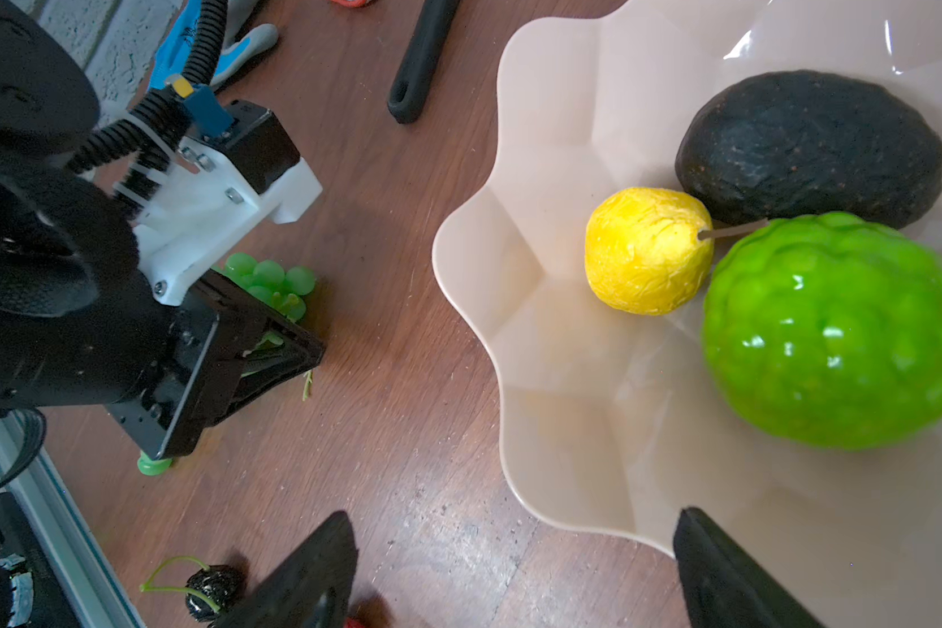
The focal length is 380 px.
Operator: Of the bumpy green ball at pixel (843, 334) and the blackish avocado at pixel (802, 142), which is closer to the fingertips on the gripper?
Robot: bumpy green ball
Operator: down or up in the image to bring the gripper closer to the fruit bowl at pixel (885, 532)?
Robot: down
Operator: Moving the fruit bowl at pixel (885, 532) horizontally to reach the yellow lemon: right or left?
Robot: left
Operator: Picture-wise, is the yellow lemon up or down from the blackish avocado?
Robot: down
